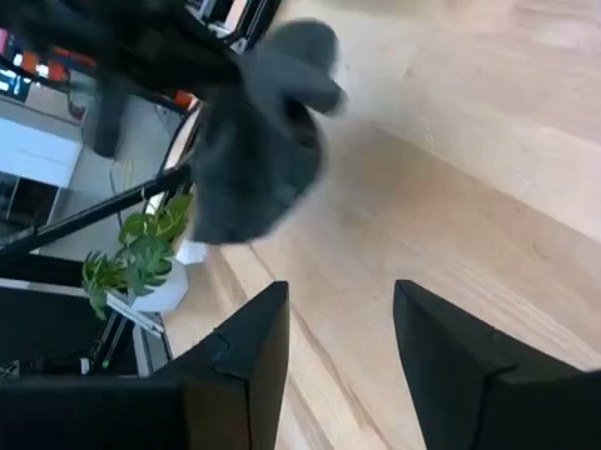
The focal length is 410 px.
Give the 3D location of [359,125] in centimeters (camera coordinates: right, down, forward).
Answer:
(5.7, -9.5, 38.7)

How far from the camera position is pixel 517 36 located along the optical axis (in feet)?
0.919

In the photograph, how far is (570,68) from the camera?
0.248 m

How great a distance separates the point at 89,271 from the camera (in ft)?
1.818

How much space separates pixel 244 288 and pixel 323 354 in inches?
6.20

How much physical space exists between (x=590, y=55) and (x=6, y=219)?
598.9 centimetres

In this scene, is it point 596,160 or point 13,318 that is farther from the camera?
point 13,318

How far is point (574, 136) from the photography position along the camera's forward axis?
0.237 metres

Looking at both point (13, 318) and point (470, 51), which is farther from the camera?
point (13, 318)

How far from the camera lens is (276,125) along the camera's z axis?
24.5 cm

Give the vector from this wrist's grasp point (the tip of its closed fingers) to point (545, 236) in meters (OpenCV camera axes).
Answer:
(0.134, -0.012, 0.128)

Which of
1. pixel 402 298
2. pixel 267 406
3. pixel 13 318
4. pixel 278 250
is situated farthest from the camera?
pixel 13 318

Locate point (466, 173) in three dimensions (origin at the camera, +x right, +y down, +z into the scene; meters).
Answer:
(0.117, -0.037, 0.287)

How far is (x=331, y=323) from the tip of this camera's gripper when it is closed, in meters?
0.257

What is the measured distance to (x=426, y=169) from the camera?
31.5 centimetres

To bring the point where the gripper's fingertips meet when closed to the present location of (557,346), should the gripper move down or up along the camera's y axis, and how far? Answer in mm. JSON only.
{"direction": "down", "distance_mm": 47}

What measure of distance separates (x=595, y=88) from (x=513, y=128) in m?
0.047

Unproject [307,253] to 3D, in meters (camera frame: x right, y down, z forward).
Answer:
(0.007, 0.028, 0.404)

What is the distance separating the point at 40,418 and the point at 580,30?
320 mm

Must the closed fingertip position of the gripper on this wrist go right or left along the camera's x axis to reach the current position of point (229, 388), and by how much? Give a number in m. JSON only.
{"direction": "left", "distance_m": 0.019}

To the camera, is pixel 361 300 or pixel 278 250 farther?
pixel 278 250

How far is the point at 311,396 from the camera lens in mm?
354

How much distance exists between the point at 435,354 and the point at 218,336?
4.1 centimetres

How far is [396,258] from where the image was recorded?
0.318 meters

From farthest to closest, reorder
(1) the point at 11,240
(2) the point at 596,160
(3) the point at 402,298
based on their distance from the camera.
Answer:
(1) the point at 11,240
(2) the point at 596,160
(3) the point at 402,298

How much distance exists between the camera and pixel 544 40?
0.869ft

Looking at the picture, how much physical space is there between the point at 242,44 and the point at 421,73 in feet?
1.139
